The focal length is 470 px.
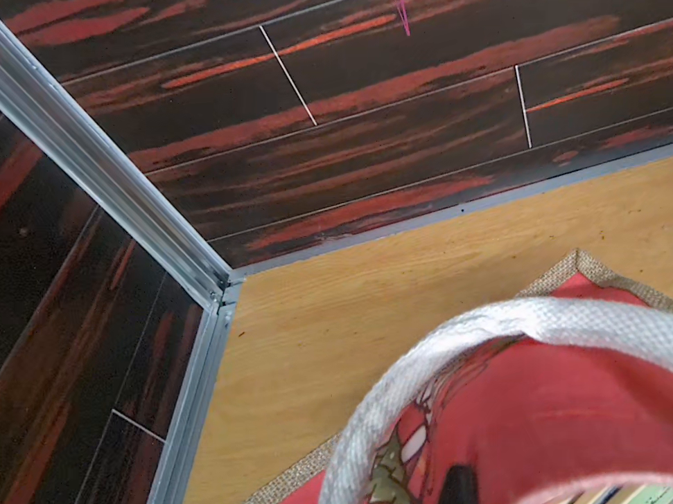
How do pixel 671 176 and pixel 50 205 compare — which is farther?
pixel 50 205

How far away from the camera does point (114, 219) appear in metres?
0.61

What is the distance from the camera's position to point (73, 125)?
54.4 cm

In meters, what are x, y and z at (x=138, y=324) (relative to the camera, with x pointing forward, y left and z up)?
(0.614, 0.207, -0.074)

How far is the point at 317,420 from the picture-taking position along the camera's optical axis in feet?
1.58

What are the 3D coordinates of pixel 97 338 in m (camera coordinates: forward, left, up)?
(0.567, 0.227, -0.079)

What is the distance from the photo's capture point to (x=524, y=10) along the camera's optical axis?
405 millimetres

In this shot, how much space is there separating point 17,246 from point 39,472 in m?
0.18

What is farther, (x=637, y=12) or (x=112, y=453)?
(x=112, y=453)

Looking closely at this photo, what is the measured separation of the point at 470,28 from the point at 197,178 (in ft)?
1.13

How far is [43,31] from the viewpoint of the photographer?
0.49 meters

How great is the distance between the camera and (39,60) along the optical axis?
51.0cm

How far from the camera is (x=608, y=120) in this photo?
0.47 meters

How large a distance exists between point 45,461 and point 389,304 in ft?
1.04

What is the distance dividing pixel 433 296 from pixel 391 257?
85mm

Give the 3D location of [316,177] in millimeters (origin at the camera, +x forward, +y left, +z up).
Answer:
(576, 17, 83)

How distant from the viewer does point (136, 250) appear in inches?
25.05

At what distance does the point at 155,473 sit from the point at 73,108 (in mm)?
362

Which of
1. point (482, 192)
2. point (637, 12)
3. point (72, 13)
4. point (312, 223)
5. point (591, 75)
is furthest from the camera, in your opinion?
point (312, 223)

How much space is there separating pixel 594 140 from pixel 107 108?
0.52 meters

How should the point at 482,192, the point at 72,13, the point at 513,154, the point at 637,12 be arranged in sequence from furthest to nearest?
the point at 482,192
the point at 513,154
the point at 72,13
the point at 637,12

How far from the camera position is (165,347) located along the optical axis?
640 mm

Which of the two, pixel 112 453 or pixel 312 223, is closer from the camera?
pixel 112 453
